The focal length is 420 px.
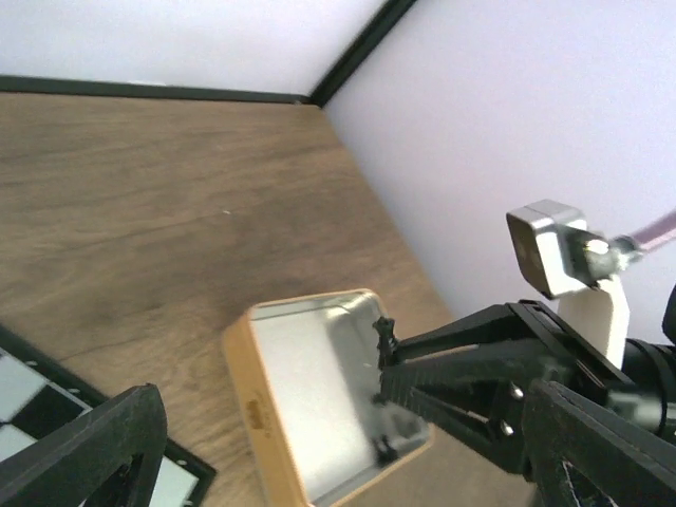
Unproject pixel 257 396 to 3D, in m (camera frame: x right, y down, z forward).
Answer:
(-0.075, 0.122, 0.362)

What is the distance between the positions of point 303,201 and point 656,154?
18.28 inches

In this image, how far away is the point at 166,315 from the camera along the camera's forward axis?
1.247 ft

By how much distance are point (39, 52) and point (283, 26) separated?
0.992ft

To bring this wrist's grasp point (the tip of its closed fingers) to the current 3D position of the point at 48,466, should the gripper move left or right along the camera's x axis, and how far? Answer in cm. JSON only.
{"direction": "left", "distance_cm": 4.3}

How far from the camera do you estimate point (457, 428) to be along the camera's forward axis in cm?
20.2

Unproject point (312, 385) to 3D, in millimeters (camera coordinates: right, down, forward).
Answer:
(-32, 137, 443)

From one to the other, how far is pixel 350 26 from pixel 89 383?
2.041 ft

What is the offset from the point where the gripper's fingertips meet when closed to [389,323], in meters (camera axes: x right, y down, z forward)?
(0.024, 0.000, 0.120)

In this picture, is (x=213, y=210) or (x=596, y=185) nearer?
(x=213, y=210)

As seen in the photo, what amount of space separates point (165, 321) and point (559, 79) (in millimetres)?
584

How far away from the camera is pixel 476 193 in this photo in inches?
26.26

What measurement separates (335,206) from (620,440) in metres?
0.57

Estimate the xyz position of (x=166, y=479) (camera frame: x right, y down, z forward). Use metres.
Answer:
(-0.130, 0.164, 0.302)

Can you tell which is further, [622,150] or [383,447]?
[622,150]

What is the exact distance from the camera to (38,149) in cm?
37.8

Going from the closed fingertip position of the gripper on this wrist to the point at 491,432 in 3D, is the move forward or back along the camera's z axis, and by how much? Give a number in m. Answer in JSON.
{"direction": "forward", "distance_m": 0.108}

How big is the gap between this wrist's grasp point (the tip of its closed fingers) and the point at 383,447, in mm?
413

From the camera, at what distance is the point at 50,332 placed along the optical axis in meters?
0.31

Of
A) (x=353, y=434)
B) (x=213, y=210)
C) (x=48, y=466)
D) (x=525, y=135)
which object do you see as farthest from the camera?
(x=525, y=135)

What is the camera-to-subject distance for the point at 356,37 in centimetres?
69.9

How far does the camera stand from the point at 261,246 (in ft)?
1.62

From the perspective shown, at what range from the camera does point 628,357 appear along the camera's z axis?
0.661 ft

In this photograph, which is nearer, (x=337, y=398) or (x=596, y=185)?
(x=337, y=398)

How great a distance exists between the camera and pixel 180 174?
468 mm

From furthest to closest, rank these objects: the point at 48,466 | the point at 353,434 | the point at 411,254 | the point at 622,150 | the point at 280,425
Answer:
1. the point at 411,254
2. the point at 622,150
3. the point at 353,434
4. the point at 280,425
5. the point at 48,466

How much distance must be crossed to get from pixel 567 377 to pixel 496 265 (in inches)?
20.42
